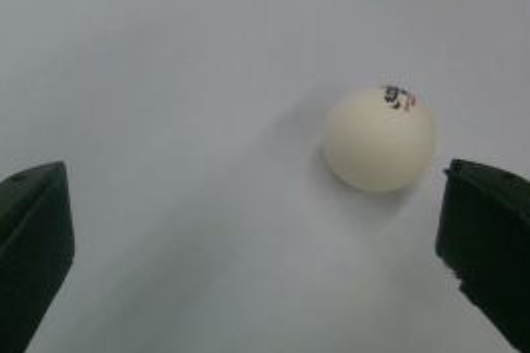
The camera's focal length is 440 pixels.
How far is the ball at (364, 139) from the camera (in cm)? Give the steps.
True size ≈ 3.7 cm
Edges: (323, 139), (434, 139)
Apparent size = 434 - 323 = 111 px
Depth = focal length * true size / apparent size = 440 * 3.7 / 111 = 14.7 cm
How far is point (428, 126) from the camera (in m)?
0.15
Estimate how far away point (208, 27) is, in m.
0.21
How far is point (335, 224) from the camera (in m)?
0.17
